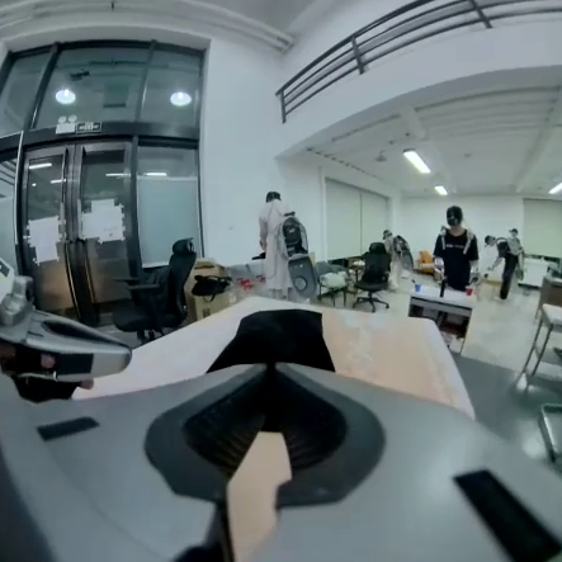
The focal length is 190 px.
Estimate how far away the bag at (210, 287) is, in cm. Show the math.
Real span ≈ 33.8 cm
Edge pixels: (193, 286), (225, 289)
Apparent span = √((225 - 193)² + (289 - 286)²) = 32 px
Depth = focal length × real span / apparent span = 190 × 33.8 / 32 = 200.7 cm
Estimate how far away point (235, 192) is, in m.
2.597
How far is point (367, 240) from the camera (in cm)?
487.3
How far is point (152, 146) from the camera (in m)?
2.140
